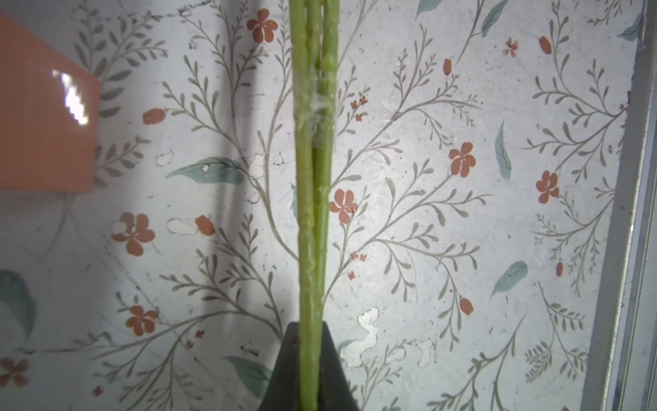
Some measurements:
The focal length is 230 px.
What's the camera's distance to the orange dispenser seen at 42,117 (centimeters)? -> 8 cm.
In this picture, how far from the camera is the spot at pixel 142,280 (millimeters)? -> 99 mm.
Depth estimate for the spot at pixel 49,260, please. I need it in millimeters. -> 93 mm.
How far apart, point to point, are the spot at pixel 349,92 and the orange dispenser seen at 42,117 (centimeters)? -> 12 cm.
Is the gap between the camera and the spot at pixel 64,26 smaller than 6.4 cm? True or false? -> False.
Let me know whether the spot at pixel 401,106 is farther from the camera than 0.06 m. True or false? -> True.
